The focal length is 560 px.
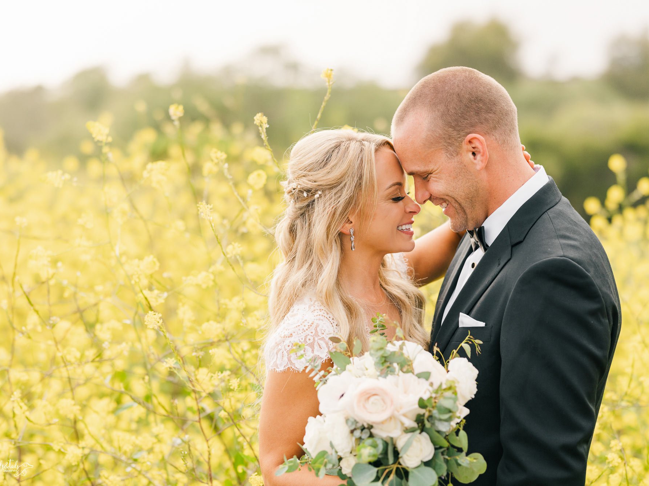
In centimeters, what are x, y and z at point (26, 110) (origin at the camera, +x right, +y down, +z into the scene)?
(-598, -266, 1144)

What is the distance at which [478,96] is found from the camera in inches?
81.1

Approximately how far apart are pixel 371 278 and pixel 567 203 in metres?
0.88

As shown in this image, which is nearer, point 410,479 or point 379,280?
point 410,479

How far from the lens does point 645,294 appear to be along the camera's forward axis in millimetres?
3854

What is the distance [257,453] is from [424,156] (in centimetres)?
185

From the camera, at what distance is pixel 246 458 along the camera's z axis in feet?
9.05

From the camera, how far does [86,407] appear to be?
3995 millimetres

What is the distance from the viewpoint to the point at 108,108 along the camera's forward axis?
36.4 ft

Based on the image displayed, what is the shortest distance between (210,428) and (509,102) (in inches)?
120

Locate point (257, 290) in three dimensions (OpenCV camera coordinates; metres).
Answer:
(-0.34, 0.24, 2.90)

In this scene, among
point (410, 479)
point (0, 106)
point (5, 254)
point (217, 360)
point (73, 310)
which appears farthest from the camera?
point (0, 106)

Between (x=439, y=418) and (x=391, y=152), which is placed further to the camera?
(x=391, y=152)

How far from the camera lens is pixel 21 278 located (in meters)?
5.25

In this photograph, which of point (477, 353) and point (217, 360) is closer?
point (477, 353)

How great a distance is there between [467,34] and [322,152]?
40.4 ft

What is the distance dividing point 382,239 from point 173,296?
3258 mm

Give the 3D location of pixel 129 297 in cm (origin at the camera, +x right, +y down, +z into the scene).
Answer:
(-187, 52, 544)

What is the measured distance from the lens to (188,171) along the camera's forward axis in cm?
261

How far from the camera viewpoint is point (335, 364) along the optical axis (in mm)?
1521

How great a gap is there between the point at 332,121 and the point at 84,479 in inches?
335

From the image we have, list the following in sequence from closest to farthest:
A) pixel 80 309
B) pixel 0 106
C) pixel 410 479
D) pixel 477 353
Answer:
pixel 410 479, pixel 477 353, pixel 80 309, pixel 0 106

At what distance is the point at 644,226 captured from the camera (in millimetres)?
9026
